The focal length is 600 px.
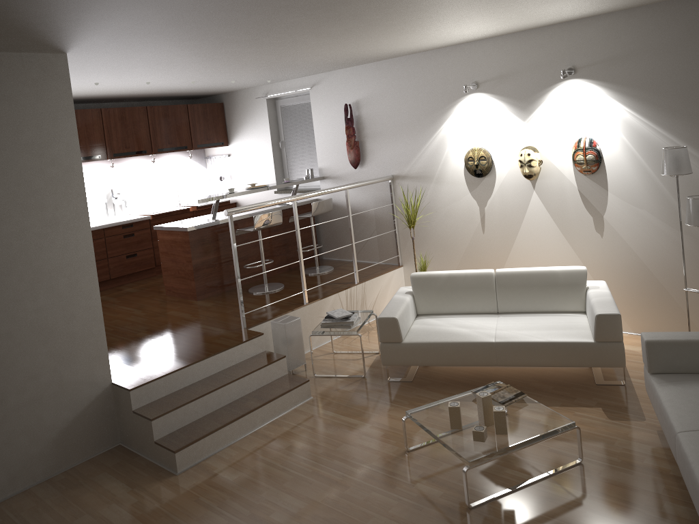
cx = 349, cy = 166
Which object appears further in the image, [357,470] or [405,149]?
[405,149]

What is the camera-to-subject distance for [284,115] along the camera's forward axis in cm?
812

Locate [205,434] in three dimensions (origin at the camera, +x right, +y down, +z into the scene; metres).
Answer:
(-0.95, 1.78, 3.97)

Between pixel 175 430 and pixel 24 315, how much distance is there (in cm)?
126

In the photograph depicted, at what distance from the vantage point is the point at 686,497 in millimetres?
3048

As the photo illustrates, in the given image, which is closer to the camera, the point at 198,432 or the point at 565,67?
the point at 198,432

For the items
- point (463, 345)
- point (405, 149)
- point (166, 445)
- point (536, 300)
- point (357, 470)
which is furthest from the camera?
point (405, 149)

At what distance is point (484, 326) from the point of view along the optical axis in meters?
4.71

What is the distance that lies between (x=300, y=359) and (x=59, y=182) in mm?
2480

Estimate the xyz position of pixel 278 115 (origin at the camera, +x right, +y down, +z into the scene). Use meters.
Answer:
(-0.97, -0.69, 8.18)

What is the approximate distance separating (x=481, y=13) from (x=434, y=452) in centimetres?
303

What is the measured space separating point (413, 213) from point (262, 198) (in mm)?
3013

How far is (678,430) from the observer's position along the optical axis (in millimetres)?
2988

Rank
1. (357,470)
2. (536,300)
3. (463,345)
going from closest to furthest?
(357,470) < (463,345) < (536,300)

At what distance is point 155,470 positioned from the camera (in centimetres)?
389

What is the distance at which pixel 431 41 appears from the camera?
5.64 m

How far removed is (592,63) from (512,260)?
203cm

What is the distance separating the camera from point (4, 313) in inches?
149

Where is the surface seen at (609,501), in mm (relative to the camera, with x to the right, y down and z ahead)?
(1342, 1729, 3080)

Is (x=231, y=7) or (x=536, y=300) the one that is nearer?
(x=231, y=7)

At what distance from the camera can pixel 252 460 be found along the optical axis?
3.87 m

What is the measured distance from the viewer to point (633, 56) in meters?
4.98

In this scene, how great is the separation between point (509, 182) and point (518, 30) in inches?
57.3
